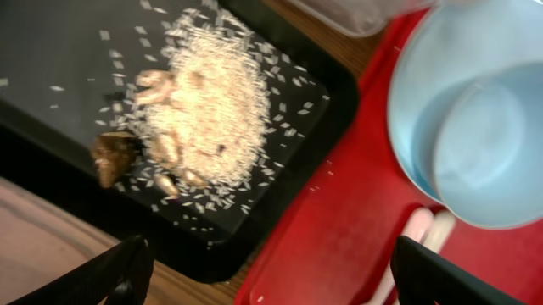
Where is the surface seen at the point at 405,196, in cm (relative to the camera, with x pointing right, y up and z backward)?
(12.0, -3.9, -24.5)

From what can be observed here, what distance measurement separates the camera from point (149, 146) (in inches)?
8.50

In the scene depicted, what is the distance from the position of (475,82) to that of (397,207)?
121 mm

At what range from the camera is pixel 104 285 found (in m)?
0.07

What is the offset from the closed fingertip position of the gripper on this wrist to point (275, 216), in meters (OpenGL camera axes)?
(0.003, -0.013, -0.111)

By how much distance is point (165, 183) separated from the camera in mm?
222

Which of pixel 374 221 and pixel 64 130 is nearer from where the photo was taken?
pixel 64 130

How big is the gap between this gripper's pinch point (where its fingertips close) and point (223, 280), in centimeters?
12.8

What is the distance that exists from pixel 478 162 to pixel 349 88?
14.7 centimetres

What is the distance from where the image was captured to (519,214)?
0.21 meters

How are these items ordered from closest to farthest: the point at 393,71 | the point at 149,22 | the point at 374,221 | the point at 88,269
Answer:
the point at 88,269 < the point at 149,22 < the point at 393,71 < the point at 374,221

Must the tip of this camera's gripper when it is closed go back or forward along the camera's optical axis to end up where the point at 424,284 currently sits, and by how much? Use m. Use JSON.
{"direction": "back", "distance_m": 0.020}

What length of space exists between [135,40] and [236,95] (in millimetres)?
82

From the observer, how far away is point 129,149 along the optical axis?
0.661ft

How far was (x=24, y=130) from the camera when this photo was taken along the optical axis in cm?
20.7

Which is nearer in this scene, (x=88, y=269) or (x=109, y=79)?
(x=88, y=269)

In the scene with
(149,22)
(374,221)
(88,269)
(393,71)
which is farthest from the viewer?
(374,221)

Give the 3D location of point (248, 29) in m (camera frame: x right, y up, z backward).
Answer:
(-0.018, 0.092, -0.203)

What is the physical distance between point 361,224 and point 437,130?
0.10 metres

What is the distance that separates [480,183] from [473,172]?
0.045 feet

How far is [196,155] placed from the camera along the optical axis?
216mm

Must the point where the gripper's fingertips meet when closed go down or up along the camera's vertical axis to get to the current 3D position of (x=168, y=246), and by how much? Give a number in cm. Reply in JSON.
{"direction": "down", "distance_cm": 4.0}

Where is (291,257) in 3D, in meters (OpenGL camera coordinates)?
(0.018, -0.094, -0.251)

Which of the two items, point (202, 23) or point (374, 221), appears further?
point (374, 221)

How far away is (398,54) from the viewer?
0.706 ft

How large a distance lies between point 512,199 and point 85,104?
1.150ft

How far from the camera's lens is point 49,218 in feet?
0.75
